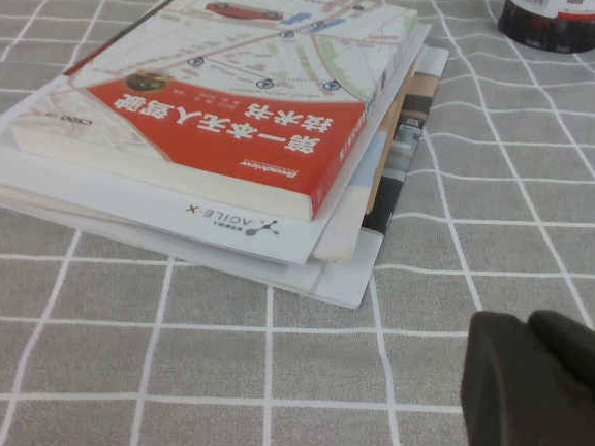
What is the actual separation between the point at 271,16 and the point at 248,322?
27.3cm

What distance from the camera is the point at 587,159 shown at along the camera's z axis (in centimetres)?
39.9

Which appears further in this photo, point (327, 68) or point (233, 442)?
point (327, 68)

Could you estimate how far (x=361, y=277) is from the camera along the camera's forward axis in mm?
301

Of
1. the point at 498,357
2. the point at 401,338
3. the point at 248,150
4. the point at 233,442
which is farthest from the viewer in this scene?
the point at 248,150

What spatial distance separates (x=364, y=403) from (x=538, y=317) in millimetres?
150

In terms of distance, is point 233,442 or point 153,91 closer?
point 233,442

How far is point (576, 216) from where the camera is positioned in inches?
13.94

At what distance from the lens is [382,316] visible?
0.941ft

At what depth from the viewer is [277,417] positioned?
24.3 centimetres

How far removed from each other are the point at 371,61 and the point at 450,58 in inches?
4.56

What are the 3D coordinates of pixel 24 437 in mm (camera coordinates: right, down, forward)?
(-101, 79, 230)

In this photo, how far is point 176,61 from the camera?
0.402 m

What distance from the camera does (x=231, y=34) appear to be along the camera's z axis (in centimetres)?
43.7

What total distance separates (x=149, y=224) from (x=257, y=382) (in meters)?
0.098

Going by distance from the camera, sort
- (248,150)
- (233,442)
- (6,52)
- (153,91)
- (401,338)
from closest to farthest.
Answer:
1. (233,442)
2. (401,338)
3. (248,150)
4. (153,91)
5. (6,52)

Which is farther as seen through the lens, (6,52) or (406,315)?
(6,52)

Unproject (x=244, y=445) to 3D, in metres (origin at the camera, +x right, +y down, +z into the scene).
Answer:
(-0.020, 0.083, 0.233)

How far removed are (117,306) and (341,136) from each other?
148 mm

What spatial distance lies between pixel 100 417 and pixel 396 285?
14.6 centimetres

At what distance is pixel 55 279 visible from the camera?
0.292 metres

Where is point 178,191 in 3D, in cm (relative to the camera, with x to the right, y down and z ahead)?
(-6.2, -1.6, 32.2)

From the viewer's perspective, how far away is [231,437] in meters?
0.236
